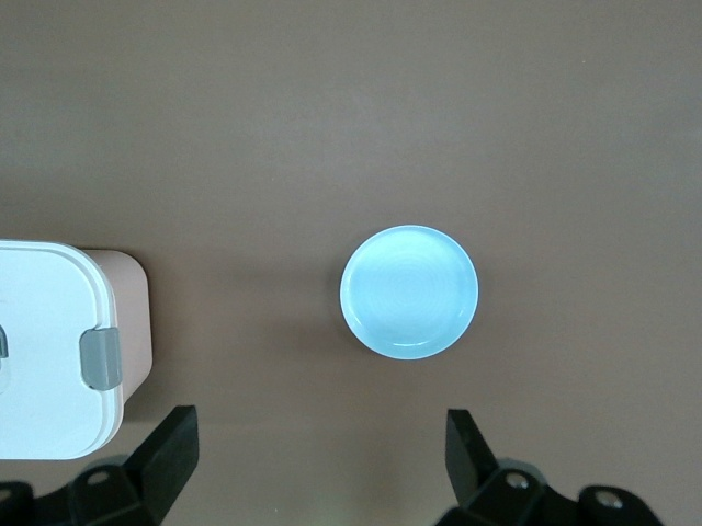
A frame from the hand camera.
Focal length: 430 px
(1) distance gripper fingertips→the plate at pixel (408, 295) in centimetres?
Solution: About 42.6 centimeters.
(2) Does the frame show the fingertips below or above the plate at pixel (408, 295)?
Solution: Below.
